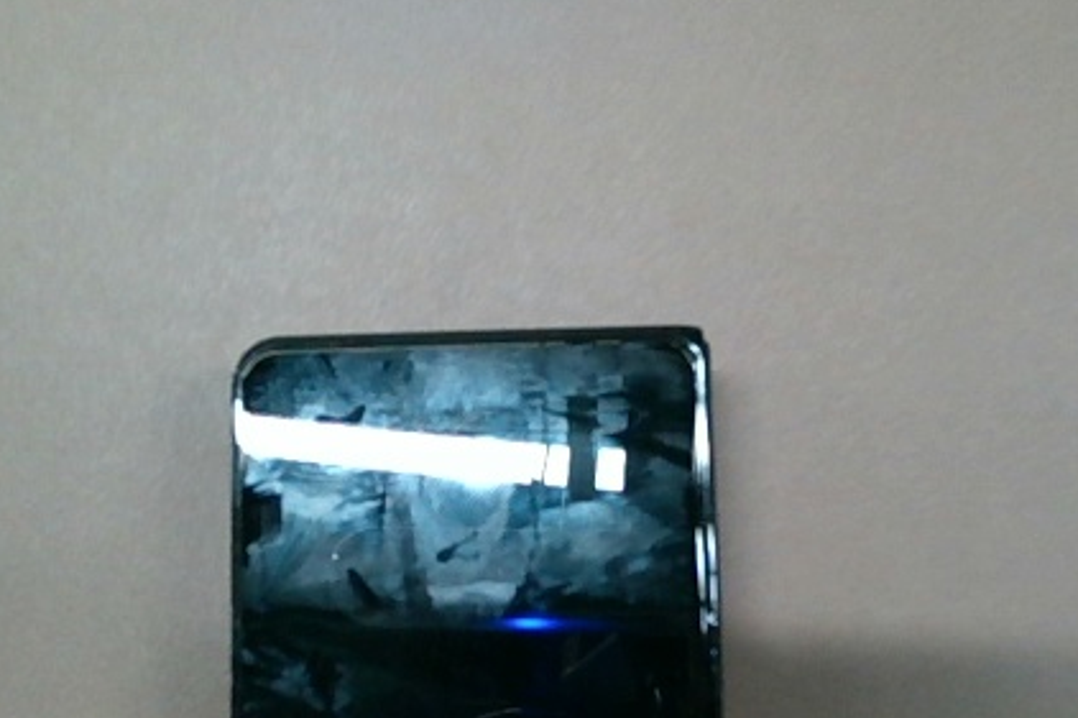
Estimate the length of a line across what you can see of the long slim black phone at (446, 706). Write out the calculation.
Real size ≈ 6.9 cm
Edge pixels: (236, 710), (719, 703)
Size in pixels = √((719 - 236)² + (710 - 703)²) = 483 px
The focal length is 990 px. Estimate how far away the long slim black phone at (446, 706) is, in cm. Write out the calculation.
Depth = focal length · real size / size in pixels = 990 · 6.9 / 483 = 14.1 cm
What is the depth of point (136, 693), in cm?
17.2
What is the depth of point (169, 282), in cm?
17.3
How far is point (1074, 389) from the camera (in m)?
0.169
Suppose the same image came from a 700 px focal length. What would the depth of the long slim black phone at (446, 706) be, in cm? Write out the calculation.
Depth = focal length · real size / size in pixels = 700 · 6.9 / 483 = 10.0 cm
